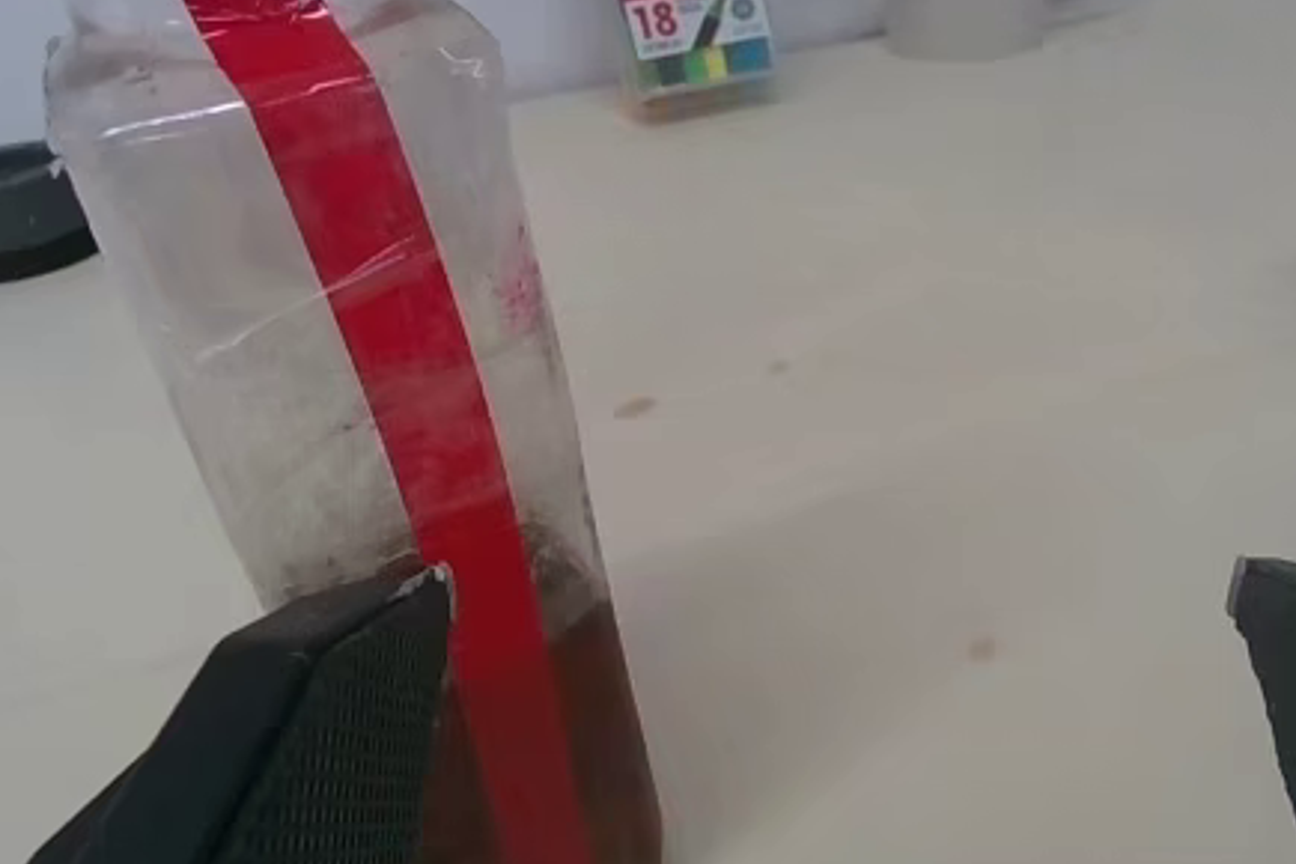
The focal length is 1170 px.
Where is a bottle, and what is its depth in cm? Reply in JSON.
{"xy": [275, 114], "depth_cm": 10.8}
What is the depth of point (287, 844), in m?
0.068
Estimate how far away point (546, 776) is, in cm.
15.6
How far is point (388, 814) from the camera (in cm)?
8.7
